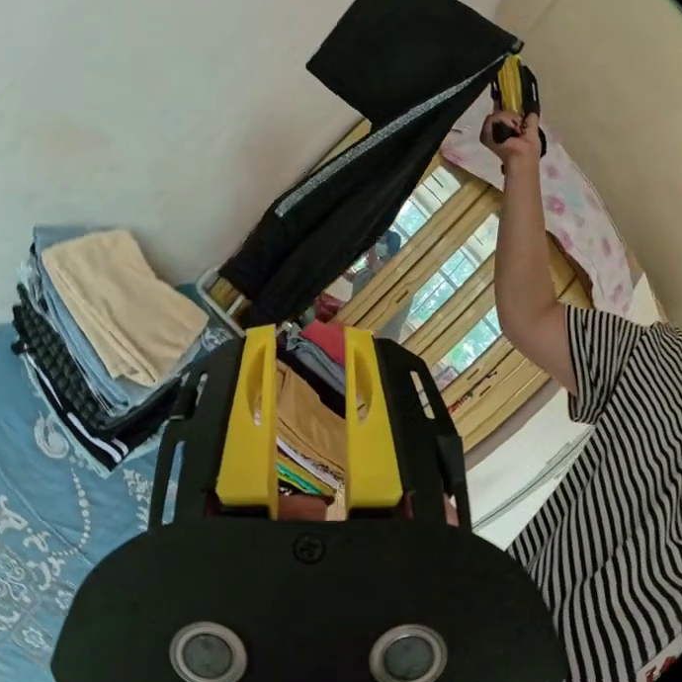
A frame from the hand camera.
Q1. the depth at point 469,300? No need to be exact.
A1. 66 in

Q2. Compare point 184,247 with point 122,407: which one is closer to the camera?
A2. point 122,407

Q3. Is point 480,450 or point 147,298 the nearer one?
A3. point 147,298

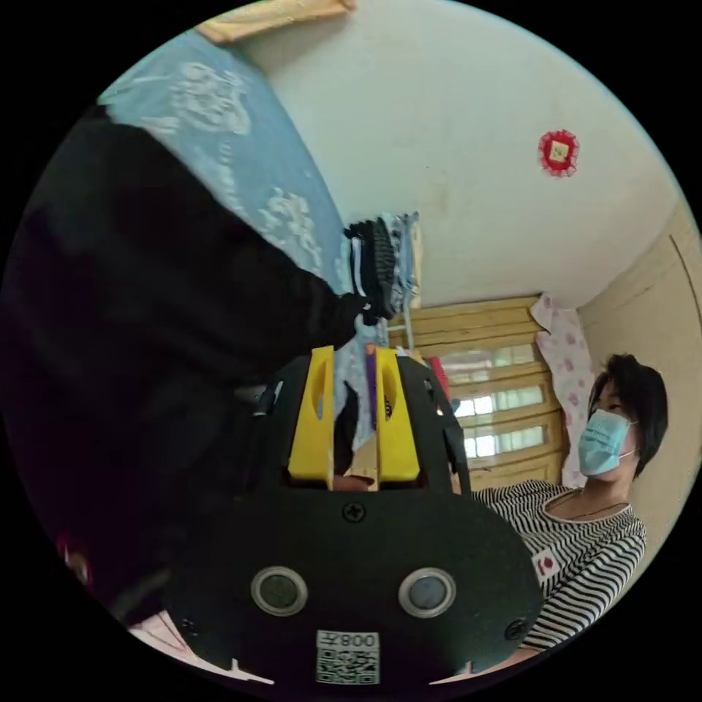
Q4. the depth at point 524,379? No need to be exact.
A4. 64 in

Q5. Compare point 451,245 with point 509,338: which one is closer to the camera?
A5. point 451,245

Q6. Is point 304,262 or point 354,348 the nearer one?
A6. point 304,262

